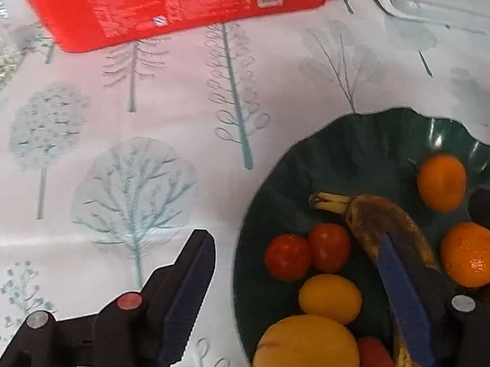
The estimated width of the red tomato at [287, 256] is 1 inch.
In terms of distance to the camera, between the green plate and the red tomato at [287, 256] the larger belongs to the green plate.
The real-world distance between the green plate at [365, 153] and the red tomato at [287, 256] is approximately 4 inches.
